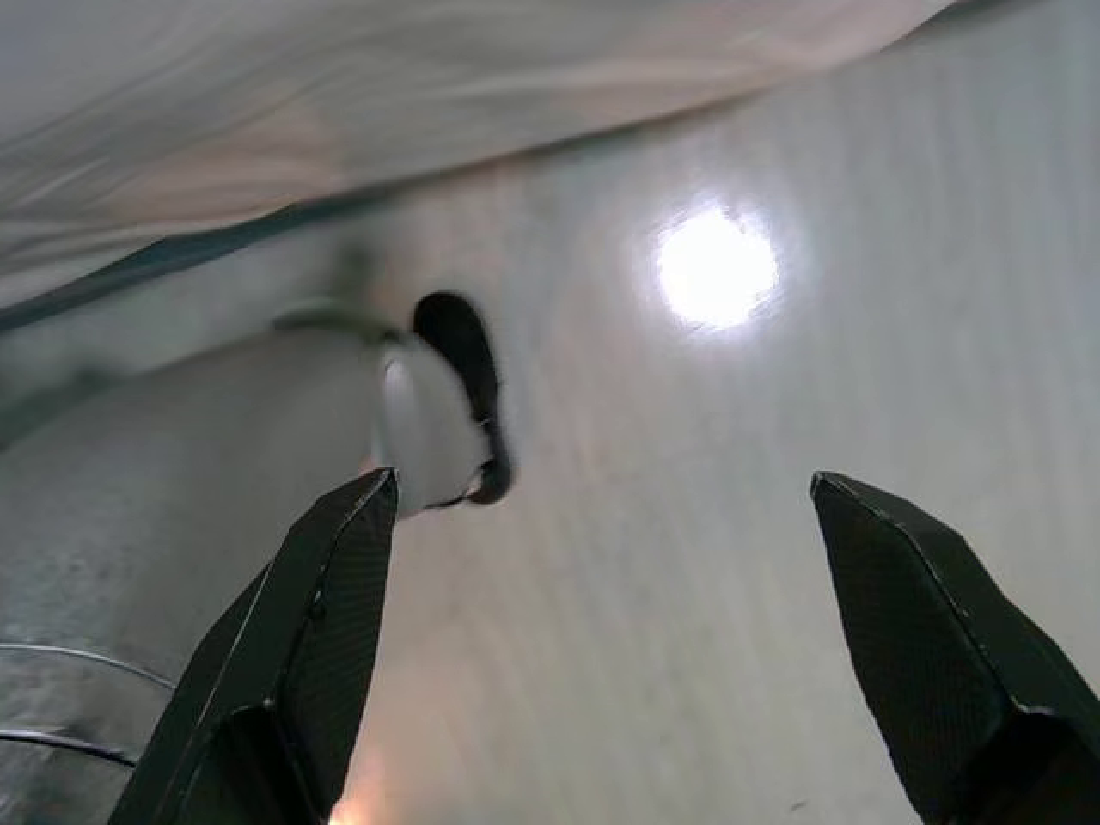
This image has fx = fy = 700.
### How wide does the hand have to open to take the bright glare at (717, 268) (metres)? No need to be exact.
0.10 m

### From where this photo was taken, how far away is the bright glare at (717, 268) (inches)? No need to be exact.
24 in

